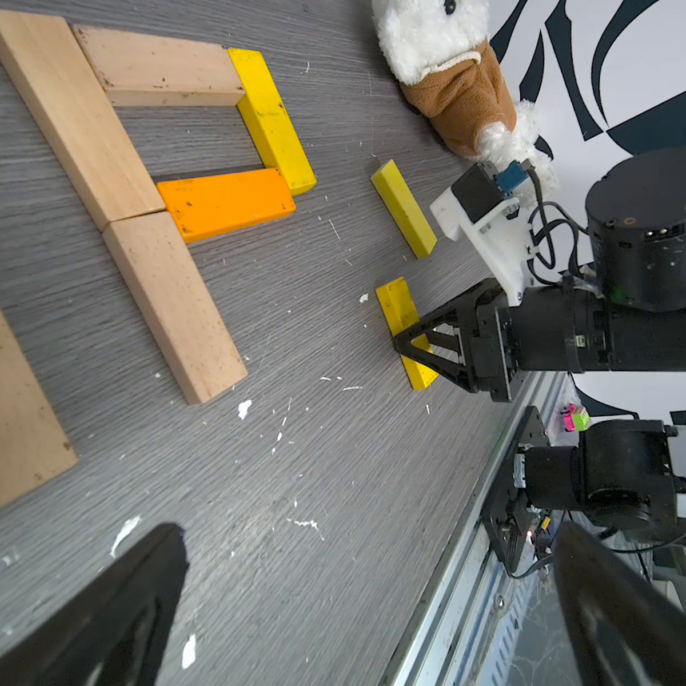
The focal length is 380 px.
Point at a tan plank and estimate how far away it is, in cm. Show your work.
Pixel: (38, 51)
Opposite edges: (41, 129), (103, 93)
Apparent span = √((103 − 41)² + (129 − 93)²) = 72 px
Actual span ≈ 3.2 cm
Depth = focal length × actual span ÷ apparent span = 380 × 3.2 ÷ 72 = 16.9 cm
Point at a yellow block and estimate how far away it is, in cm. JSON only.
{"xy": [263, 110], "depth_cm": 26.0}
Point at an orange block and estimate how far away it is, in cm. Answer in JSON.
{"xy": [214, 206], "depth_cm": 21.8}
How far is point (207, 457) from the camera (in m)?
0.199
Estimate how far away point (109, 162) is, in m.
0.178
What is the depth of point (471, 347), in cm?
26.3
